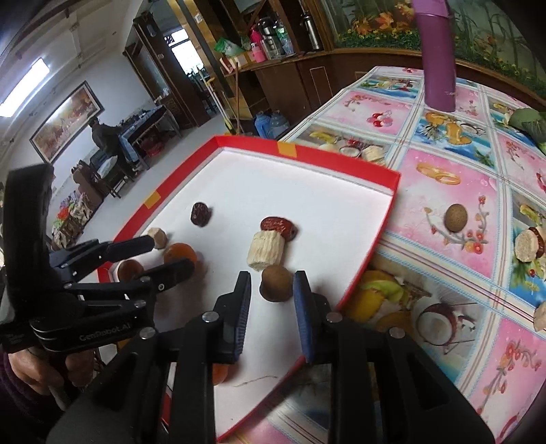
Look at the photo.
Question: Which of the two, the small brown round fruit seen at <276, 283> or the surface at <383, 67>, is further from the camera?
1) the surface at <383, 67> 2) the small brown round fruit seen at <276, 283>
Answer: 1

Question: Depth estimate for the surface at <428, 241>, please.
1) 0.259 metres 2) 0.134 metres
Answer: 2

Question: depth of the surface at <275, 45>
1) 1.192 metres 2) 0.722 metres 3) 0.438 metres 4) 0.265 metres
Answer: 1

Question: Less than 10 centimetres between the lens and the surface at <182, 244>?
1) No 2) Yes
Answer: 1

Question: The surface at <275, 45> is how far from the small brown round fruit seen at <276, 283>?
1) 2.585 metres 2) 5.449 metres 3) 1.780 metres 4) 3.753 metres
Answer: 3

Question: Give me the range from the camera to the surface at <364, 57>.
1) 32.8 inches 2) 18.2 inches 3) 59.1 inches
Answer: 1

